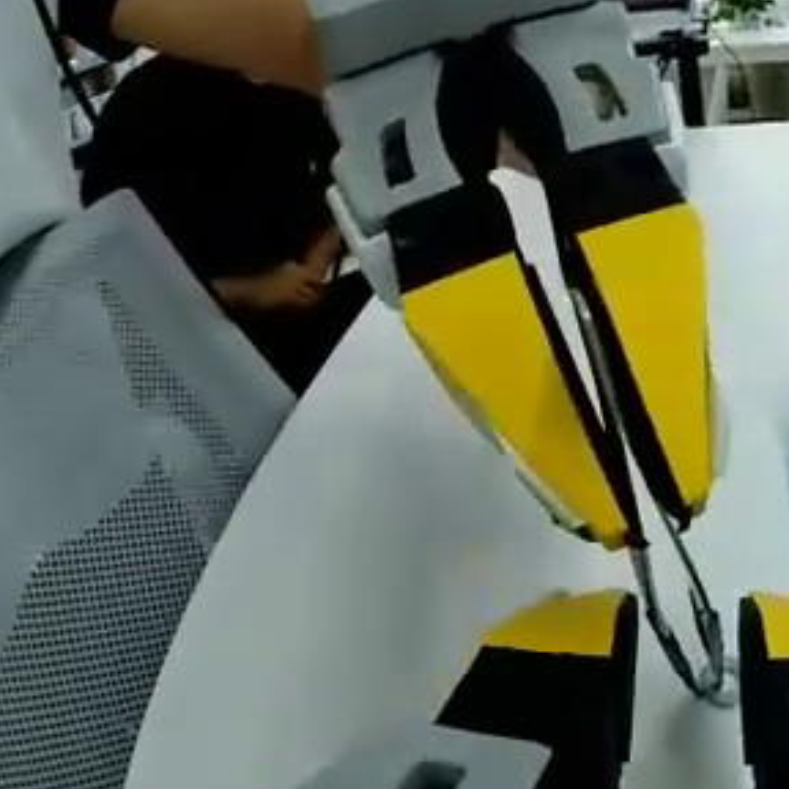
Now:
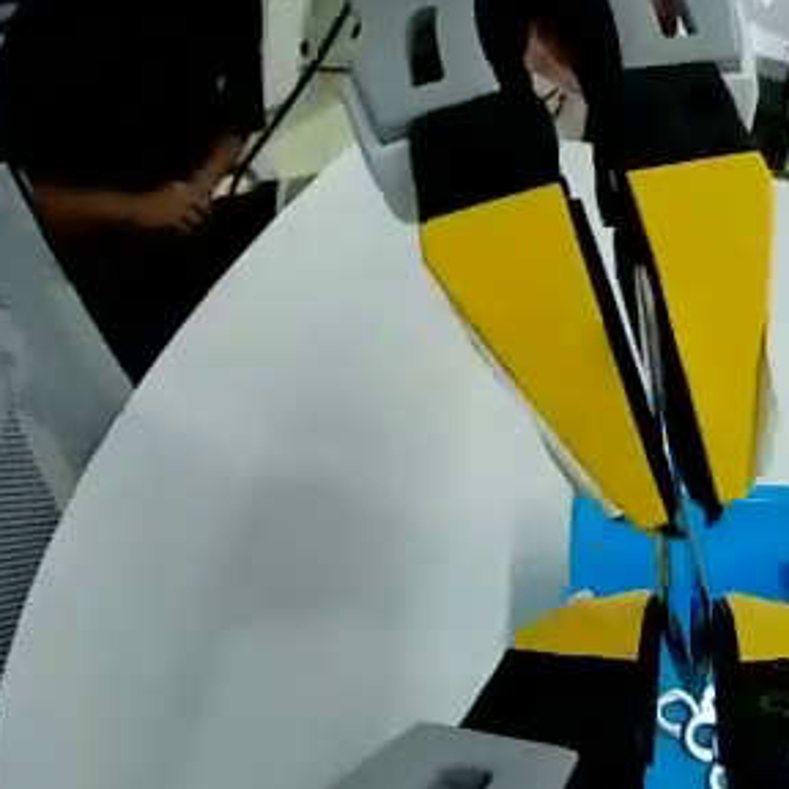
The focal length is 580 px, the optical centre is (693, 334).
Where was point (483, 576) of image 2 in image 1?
[755, 466]
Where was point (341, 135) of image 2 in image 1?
hidden
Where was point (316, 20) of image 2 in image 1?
hidden
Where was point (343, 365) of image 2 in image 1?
hidden
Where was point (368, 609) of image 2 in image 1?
hidden
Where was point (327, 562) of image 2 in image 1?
hidden
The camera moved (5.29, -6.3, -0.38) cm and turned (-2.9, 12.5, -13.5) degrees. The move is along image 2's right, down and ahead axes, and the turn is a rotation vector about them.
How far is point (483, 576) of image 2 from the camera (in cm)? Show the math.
In image 1: (755, 466)
Lens distortion: too large to triangulate
Depth ≈ 21.2 cm
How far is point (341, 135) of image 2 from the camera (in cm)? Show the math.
In image 1: hidden, so can't triangulate
Depth ≈ 228.9 cm
